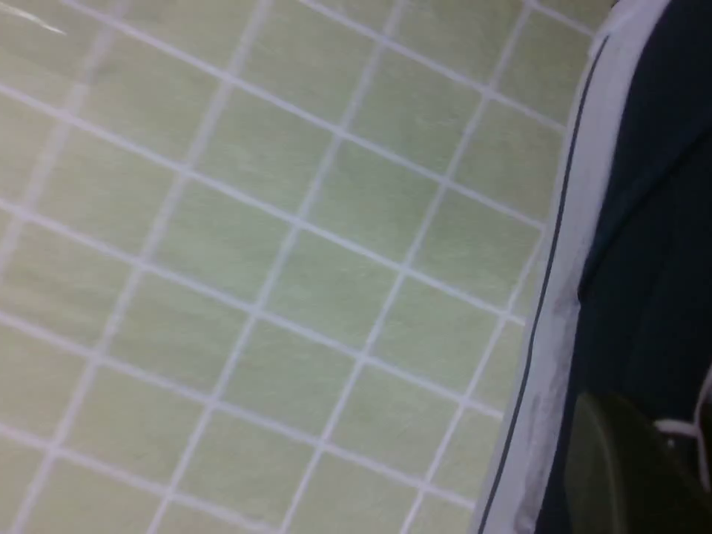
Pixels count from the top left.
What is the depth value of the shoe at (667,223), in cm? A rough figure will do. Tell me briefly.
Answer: Close to 13cm.
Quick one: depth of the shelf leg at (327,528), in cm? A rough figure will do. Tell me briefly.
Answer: I'd need a view that shows the shelf leg, and this one doesn't.
